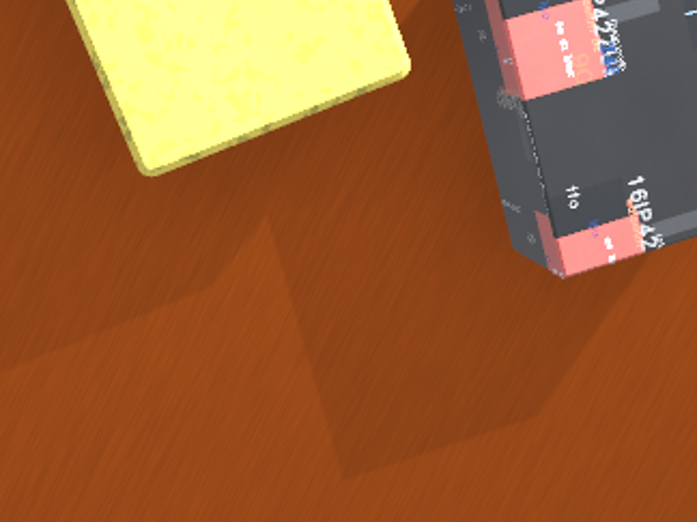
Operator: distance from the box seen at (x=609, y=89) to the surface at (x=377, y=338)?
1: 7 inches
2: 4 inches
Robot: 2: 4 inches
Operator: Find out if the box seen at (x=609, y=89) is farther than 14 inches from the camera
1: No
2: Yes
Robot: 1: No
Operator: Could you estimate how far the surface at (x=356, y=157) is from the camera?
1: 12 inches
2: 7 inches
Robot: 1: 12 inches
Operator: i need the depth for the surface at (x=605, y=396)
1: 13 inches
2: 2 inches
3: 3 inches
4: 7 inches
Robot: 1: 13 inches
